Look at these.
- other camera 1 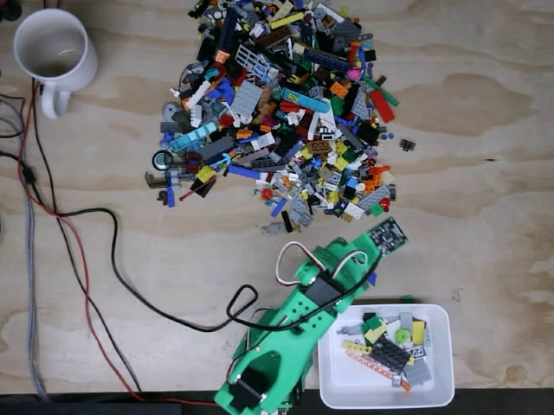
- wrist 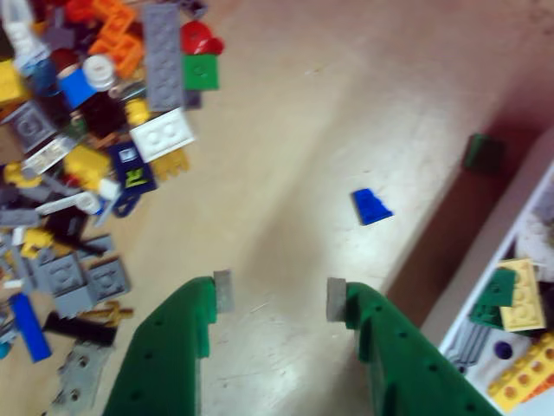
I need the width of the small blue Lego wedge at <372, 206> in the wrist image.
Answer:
0.020 m
